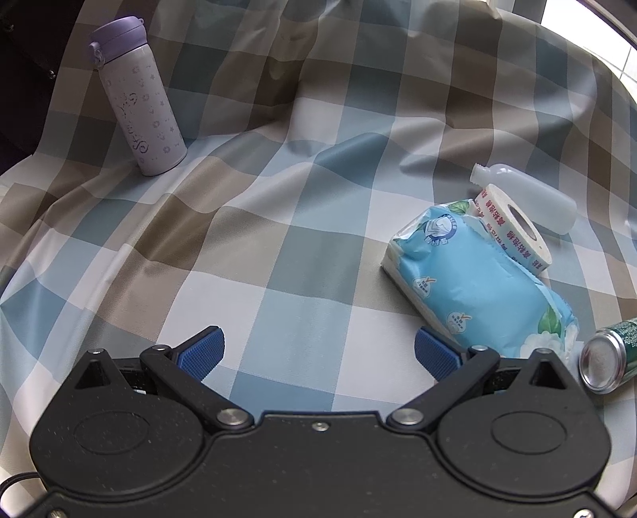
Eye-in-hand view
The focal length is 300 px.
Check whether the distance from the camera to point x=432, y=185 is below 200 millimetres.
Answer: nope
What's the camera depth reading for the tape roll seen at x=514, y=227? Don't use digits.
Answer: one hundred eighty-eight millimetres
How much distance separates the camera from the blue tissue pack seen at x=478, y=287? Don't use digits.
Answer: one hundred fifty-nine millimetres
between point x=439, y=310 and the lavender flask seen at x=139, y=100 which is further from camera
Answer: the lavender flask seen at x=139, y=100
